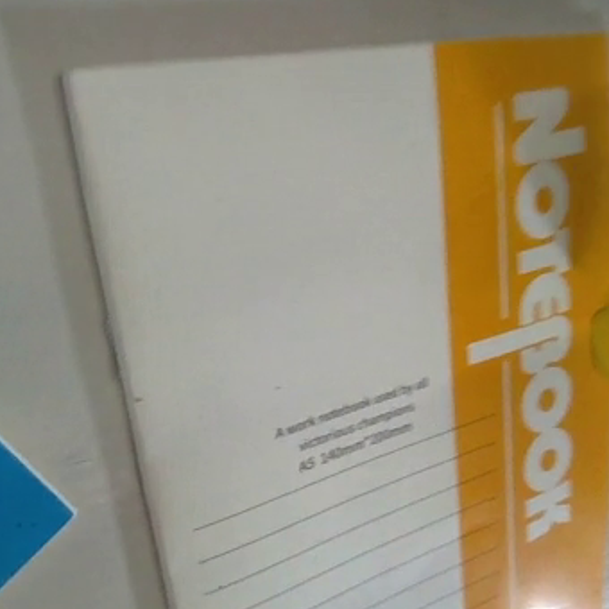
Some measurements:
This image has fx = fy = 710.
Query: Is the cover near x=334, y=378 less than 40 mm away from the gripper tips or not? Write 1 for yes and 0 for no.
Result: 0
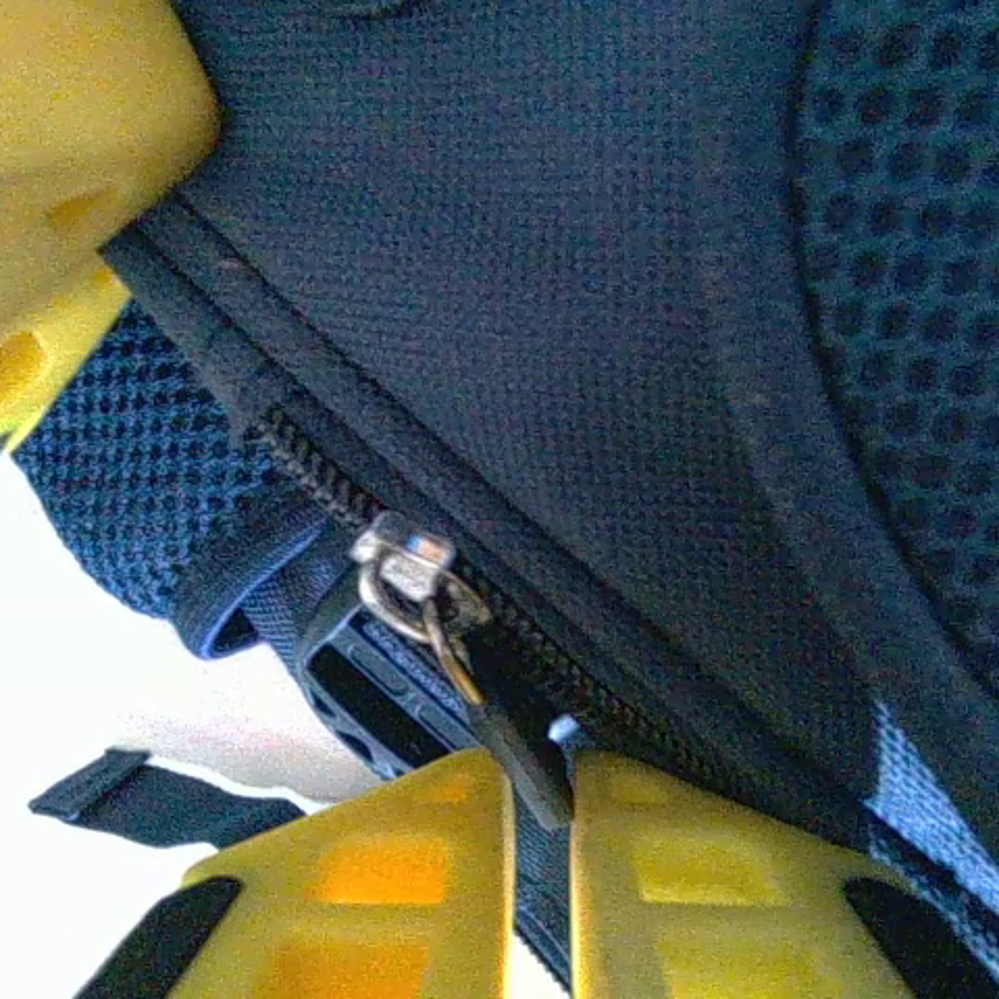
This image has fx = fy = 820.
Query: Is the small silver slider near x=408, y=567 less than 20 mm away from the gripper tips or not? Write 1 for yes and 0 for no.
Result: 0
